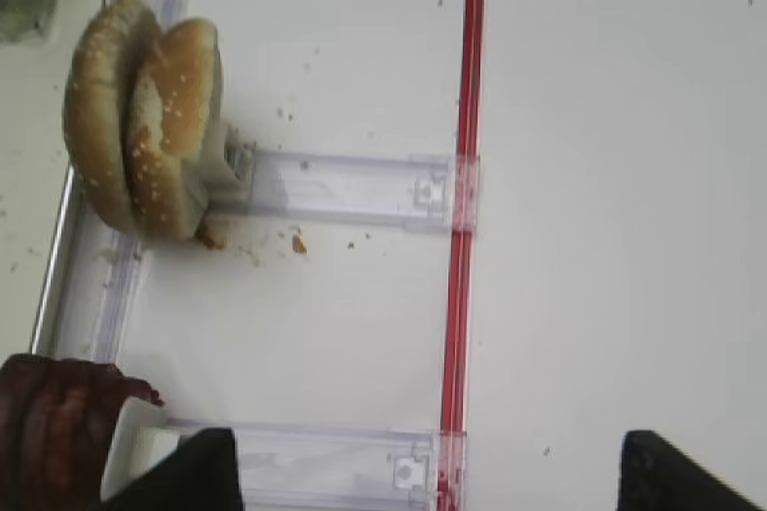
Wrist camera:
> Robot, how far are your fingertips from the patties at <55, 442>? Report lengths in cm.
17.7 cm.
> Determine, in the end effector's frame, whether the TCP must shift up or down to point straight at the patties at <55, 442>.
Down.
